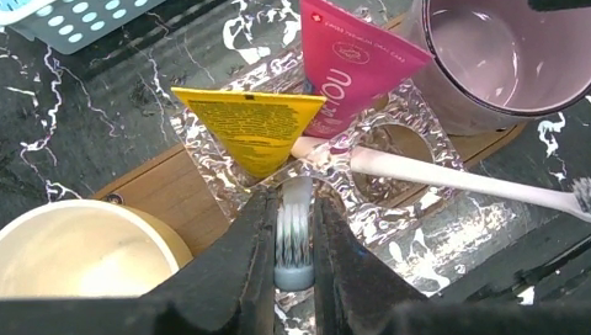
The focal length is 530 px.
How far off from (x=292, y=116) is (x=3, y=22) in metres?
0.168

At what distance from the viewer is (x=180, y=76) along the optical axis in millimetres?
339

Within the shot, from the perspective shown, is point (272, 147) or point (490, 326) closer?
point (490, 326)

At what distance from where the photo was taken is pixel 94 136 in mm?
332

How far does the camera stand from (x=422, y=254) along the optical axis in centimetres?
33.4

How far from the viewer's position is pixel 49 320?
3.3 cm

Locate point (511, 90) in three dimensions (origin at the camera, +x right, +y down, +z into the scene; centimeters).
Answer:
(12.8, -4.6, 31.1)

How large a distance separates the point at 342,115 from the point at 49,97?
208 millimetres

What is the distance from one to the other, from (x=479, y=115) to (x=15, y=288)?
20.8cm

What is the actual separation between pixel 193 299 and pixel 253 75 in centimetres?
16.7

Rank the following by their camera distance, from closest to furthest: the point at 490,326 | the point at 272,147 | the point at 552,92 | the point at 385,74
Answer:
1. the point at 490,326
2. the point at 385,74
3. the point at 272,147
4. the point at 552,92

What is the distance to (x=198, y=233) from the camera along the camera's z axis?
30.4 centimetres

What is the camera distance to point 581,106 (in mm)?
348

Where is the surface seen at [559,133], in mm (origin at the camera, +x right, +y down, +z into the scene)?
(174, -22, 346)

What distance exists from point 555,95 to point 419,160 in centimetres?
7.3

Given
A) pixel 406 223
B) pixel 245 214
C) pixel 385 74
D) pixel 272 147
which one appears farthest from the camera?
pixel 406 223

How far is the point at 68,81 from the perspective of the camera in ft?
1.099

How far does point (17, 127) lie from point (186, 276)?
0.289m

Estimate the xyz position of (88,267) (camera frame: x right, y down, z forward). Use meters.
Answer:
(-0.092, 0.045, 0.240)

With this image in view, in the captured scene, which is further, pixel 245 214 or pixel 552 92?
pixel 552 92

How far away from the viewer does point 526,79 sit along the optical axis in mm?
300

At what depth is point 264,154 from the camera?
215mm

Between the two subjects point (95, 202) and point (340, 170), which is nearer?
point (95, 202)
